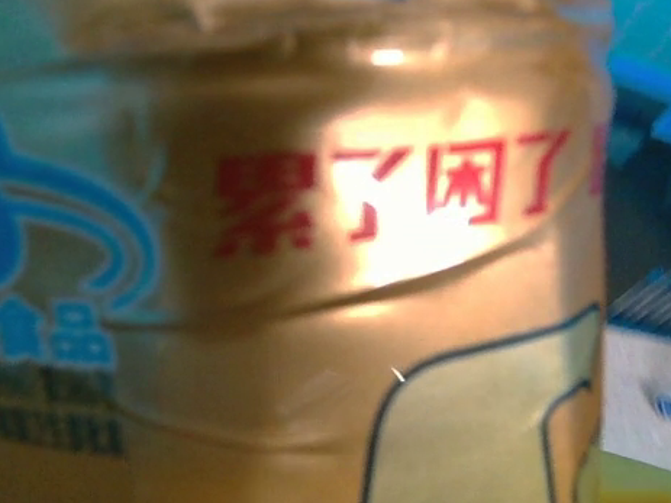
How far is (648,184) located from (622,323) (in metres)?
0.256

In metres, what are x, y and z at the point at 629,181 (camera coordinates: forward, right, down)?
(0.558, 0.286, -0.068)

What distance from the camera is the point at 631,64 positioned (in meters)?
0.459

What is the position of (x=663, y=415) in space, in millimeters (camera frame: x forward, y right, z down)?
(647, 368, 184)

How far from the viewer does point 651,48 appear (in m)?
0.451

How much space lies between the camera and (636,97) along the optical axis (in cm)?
48.5

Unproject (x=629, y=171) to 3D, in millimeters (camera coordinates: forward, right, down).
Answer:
(548, 281, -76)

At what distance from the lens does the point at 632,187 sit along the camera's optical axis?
565 mm

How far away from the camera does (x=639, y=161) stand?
1.770 feet

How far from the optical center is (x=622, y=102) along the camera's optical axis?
1.597 ft

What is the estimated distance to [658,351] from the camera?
0.733 meters

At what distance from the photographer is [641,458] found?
600 mm

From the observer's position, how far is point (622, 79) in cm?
46.9
